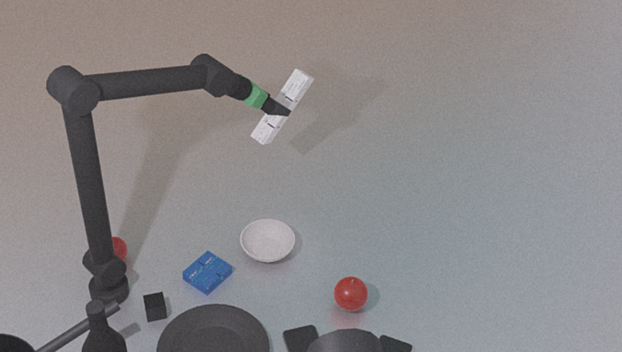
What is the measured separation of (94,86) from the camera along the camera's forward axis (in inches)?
52.53

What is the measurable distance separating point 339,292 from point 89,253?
523 millimetres

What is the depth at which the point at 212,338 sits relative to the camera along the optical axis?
163.0 cm

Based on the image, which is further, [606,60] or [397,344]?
[606,60]

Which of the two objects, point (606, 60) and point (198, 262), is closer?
point (198, 262)

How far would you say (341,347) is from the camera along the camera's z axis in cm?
103.3

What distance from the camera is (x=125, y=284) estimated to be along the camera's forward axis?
168.6 cm

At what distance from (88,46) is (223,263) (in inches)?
38.73

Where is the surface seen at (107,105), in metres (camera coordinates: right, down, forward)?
(-0.558, -0.194, 2.184)

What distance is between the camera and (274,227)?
1.844 metres

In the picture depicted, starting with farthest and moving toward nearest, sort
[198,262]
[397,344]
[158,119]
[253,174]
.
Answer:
[158,119] > [253,174] > [198,262] > [397,344]

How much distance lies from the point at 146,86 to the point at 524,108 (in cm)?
122.5

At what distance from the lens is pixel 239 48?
2416mm

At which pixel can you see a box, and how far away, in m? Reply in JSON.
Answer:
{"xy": [287, 101], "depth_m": 1.768}

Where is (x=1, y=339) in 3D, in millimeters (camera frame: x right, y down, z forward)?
(-580, 305, 1492)

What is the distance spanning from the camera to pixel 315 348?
1057mm

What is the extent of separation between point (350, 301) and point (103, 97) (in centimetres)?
65.9

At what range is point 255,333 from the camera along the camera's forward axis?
163.3 cm
